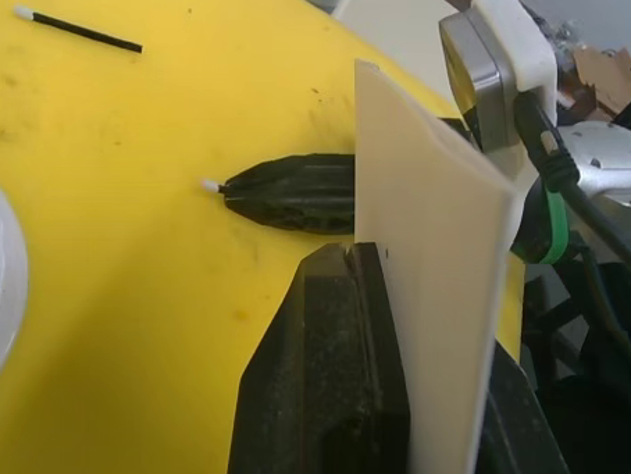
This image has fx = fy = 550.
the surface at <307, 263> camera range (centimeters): 8.4
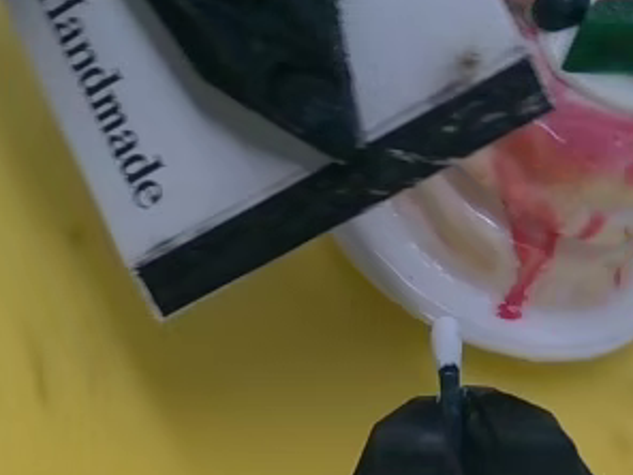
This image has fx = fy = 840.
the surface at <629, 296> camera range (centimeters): 24.9
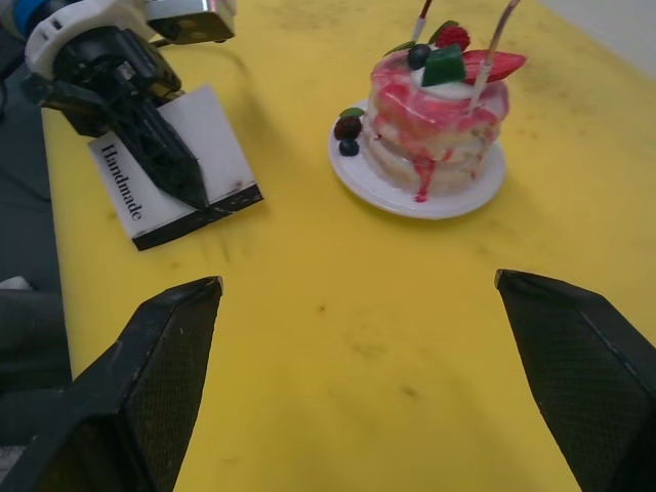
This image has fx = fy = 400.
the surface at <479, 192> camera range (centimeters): 25.8
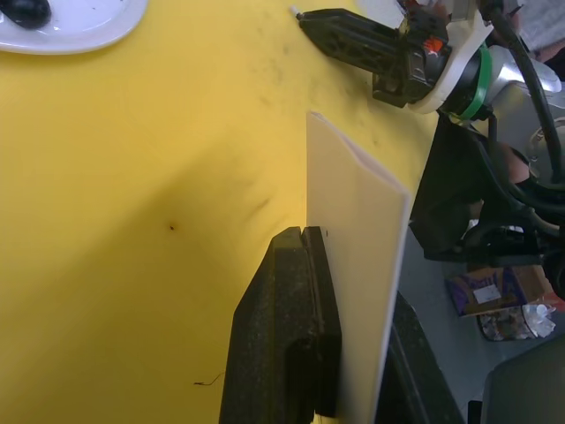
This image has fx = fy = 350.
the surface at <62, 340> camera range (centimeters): 8.9
